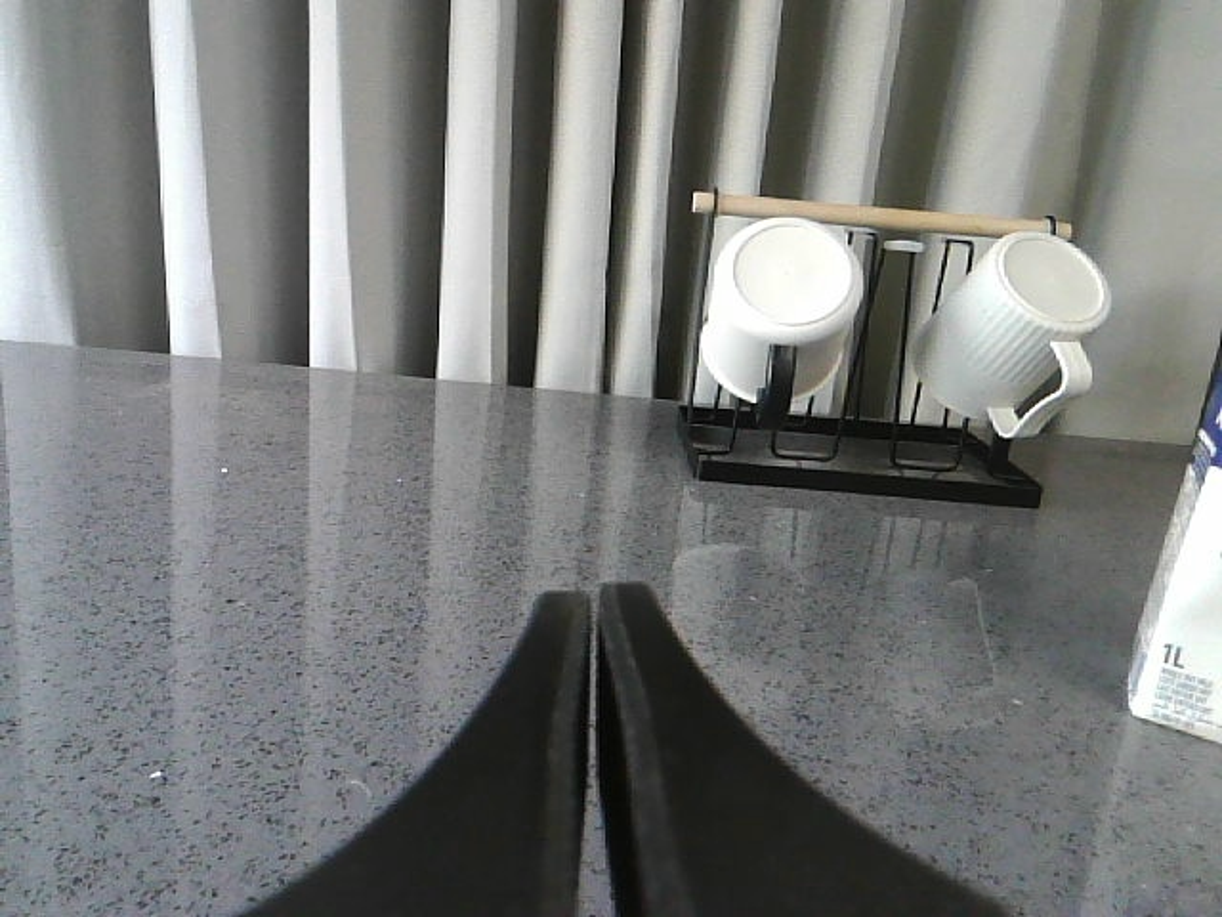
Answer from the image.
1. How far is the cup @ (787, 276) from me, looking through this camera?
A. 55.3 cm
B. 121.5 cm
A.
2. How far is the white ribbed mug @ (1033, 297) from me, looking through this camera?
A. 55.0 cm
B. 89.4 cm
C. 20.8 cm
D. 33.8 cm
A.
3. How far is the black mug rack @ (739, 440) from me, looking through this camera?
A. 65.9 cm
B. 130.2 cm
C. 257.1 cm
A.
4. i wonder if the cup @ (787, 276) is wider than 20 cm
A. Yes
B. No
B.
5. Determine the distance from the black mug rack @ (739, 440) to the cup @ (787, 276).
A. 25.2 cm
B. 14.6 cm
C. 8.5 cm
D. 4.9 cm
B.
